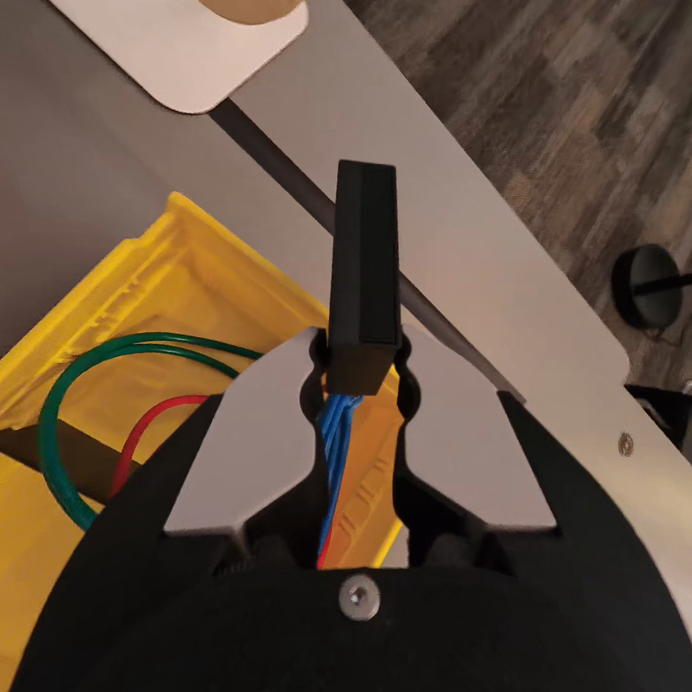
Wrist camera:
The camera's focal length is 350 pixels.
> Depth estimate for the surface at (683,160), please. Use inches. Answer in JSON.
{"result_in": 67.7}
> How far does the surface at (155,476) lie from the point of view of this shot (inches)? Answer in JSON.
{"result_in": 2.9}
> does the camera sit more than 30 in from the surface at (299,204)
Answer in JSON.
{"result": false}
> Depth of the surface at (446,211) from the viewer (inches)? Answer in JSON.
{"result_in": 14.2}
